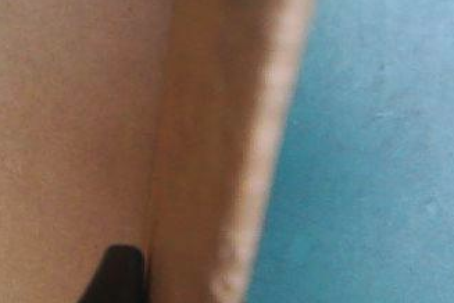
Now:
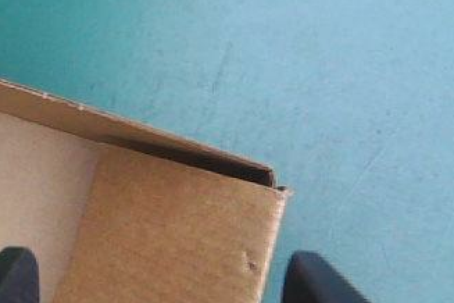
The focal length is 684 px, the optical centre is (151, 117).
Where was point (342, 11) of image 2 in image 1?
out of view
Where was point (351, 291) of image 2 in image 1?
on the gripper
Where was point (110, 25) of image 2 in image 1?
out of view
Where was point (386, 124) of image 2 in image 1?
out of view
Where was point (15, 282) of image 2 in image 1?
on the gripper
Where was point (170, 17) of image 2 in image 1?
out of view
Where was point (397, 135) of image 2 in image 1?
out of view
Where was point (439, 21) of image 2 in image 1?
out of view
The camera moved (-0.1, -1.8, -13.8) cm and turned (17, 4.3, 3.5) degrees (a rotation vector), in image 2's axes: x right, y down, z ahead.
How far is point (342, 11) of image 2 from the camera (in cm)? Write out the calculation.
Same point in image 1: out of view, so can't triangulate
Depth by eye ~ 33.2 cm
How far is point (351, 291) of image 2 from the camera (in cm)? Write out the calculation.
Same point in image 1: it moves with the camera, so can't triangulate
Depth by eye ~ 10.4 cm
